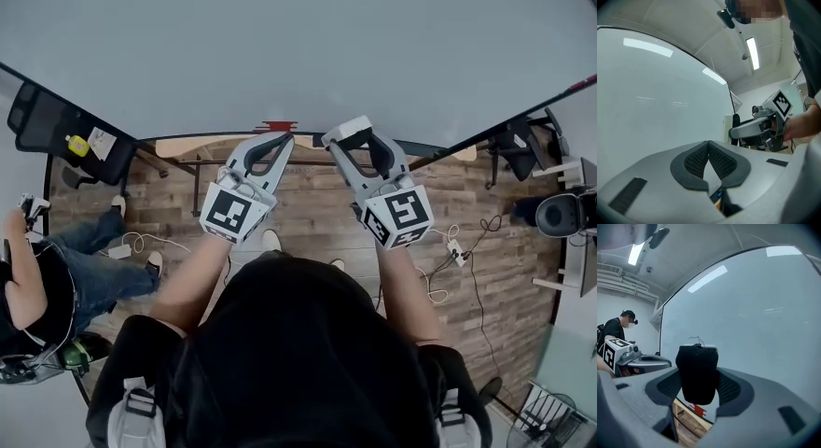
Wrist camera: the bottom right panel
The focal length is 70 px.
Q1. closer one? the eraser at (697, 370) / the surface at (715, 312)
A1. The eraser at (697, 370)

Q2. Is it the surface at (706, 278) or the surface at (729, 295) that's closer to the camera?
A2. The surface at (729, 295)

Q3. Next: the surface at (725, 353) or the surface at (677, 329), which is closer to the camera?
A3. The surface at (725, 353)

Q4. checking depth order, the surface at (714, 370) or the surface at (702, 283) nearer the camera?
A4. The surface at (714, 370)

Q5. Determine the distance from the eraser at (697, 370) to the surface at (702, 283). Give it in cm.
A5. About 44.2 cm

